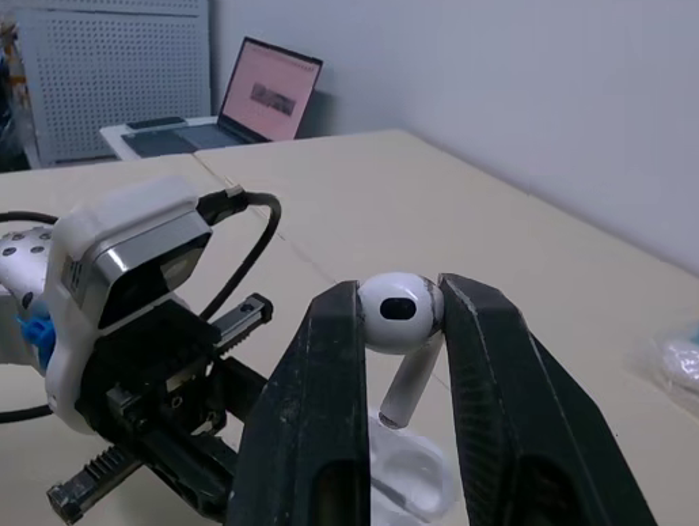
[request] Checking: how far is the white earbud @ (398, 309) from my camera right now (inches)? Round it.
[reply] Close to 4 inches.
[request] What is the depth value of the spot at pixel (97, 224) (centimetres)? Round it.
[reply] 16 centimetres.
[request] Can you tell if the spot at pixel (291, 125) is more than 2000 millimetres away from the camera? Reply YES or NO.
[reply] NO
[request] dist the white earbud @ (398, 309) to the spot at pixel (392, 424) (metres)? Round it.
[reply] About 0.04 metres.
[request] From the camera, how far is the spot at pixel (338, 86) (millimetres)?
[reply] Around 1098 millimetres.
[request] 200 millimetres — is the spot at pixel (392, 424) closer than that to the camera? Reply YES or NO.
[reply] YES
